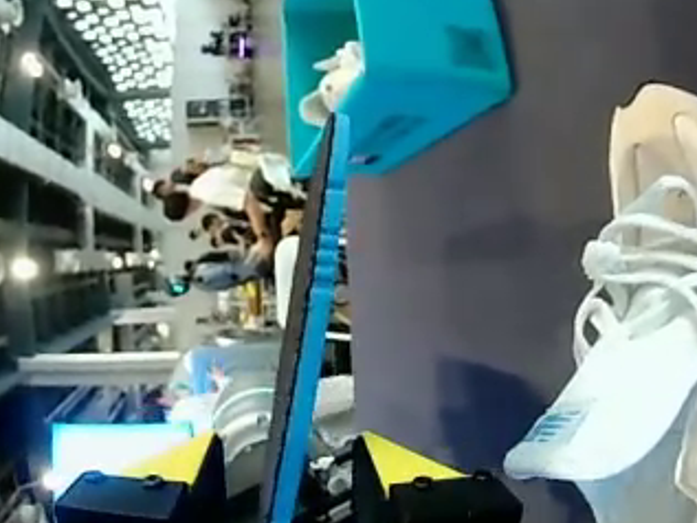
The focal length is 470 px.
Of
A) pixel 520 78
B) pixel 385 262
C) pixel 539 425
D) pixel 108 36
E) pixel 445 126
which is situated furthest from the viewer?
pixel 108 36

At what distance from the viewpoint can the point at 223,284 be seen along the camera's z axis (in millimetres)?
3471

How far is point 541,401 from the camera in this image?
1.192ft

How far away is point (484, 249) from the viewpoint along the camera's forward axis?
45.0cm

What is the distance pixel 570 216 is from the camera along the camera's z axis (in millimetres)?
326

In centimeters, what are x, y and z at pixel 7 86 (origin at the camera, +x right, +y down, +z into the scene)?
(-524.3, -281.6, 542.7)

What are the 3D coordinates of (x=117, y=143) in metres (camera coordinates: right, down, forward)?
(-4.050, -2.125, 7.297)

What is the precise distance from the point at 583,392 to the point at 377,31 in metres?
0.302

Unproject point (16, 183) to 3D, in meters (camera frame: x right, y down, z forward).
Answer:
(-5.143, -1.260, 5.812)

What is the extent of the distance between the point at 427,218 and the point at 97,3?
813.4 cm

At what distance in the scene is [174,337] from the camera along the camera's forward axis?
676.3 cm

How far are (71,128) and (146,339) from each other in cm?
401.5

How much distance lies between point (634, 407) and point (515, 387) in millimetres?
298

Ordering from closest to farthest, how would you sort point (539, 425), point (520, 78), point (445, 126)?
point (539, 425) < point (520, 78) < point (445, 126)

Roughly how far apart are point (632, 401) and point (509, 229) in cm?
30.0

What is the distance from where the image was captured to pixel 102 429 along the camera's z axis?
1.676 metres

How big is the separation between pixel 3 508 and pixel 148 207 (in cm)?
575.3

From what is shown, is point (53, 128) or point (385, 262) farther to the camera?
point (53, 128)

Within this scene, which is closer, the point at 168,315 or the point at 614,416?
the point at 614,416

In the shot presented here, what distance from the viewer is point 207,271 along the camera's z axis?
3433 millimetres

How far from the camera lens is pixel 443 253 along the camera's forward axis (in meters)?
0.539

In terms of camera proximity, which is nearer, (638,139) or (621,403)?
(621,403)

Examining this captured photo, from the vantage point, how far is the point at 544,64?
1.080ft
